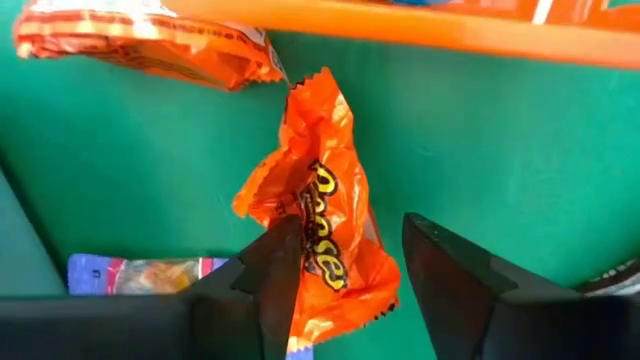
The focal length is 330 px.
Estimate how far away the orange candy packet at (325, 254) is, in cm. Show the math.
Actual size ≈ 6.5 cm
Edge pixels: (280, 128), (353, 329)
Apparent size = √((353 - 280)² + (329 - 128)²) = 214 px
Depth = focal length · actual size / apparent size = 330 · 6.5 / 214 = 10.0 cm
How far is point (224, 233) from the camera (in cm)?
12.4
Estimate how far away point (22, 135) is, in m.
0.118
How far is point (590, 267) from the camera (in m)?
0.119
